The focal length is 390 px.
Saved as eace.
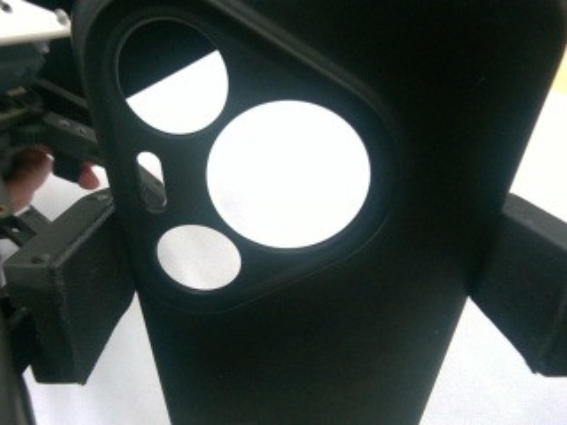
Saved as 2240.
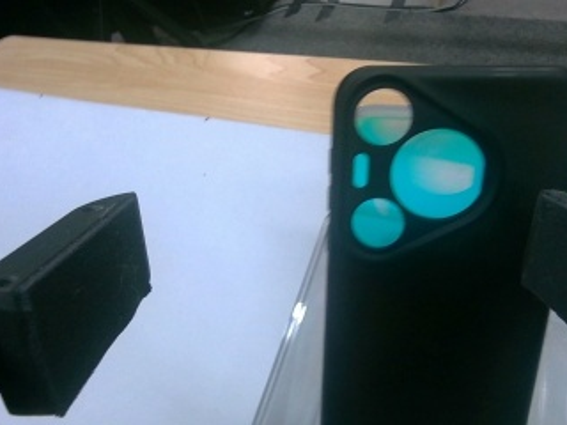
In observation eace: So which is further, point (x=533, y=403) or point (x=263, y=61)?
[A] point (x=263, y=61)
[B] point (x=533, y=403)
[B]
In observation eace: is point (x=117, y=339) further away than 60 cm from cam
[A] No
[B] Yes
[A]
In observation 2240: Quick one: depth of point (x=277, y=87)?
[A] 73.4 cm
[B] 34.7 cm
[B]
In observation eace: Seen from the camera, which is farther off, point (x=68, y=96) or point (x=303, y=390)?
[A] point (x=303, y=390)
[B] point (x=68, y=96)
[B]
